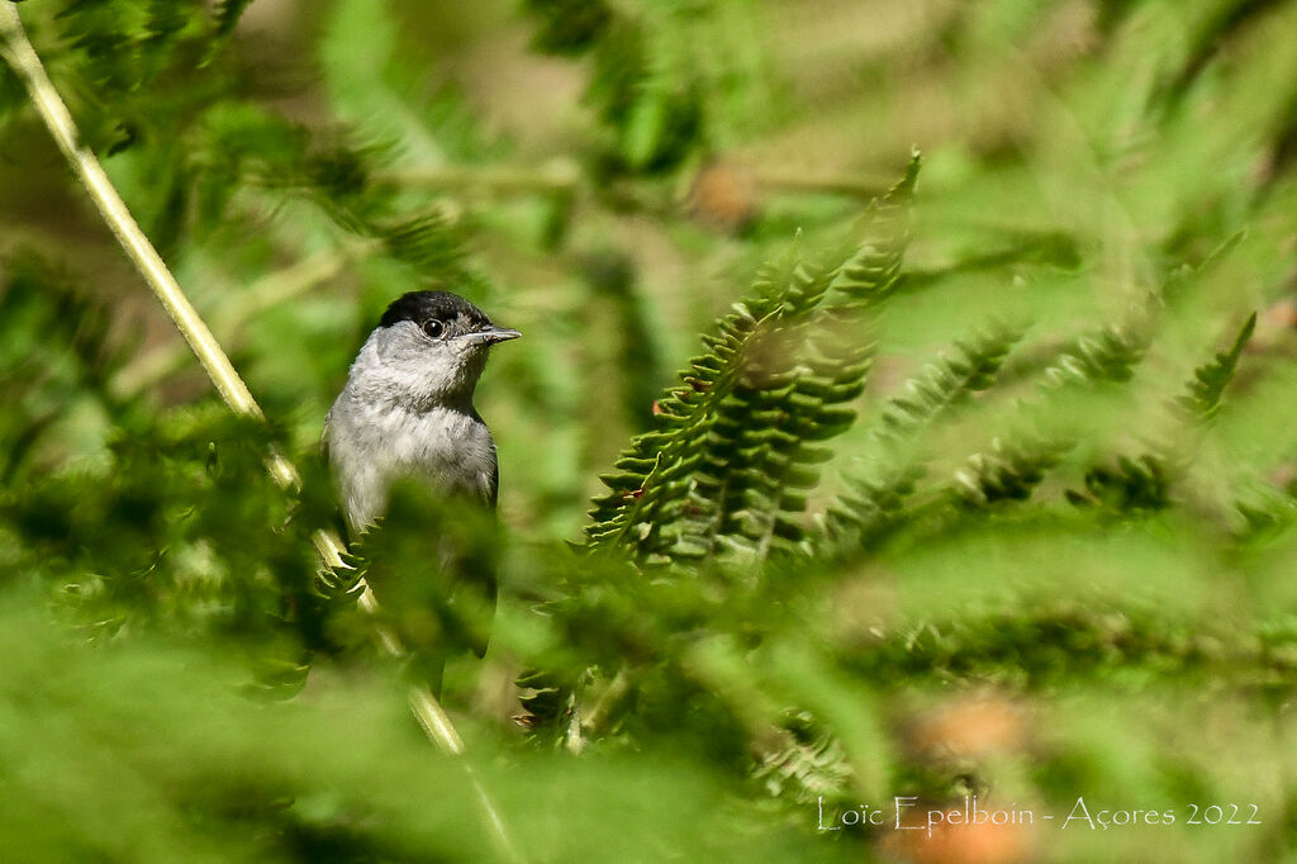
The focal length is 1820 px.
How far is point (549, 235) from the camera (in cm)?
39.3
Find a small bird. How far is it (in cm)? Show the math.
Position in the image: (416, 408)
Endpoints: (359, 532), (456, 295)
Apparent span = √((456 − 359)² + (532 − 295)²) = 256 px
Real span ≈ 6.4 cm
Distance from the camera = focal length × real span ÷ apparent span = 1820 × 6.4 ÷ 256 = 45.5 cm
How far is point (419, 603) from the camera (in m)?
0.243
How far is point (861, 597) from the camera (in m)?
0.258
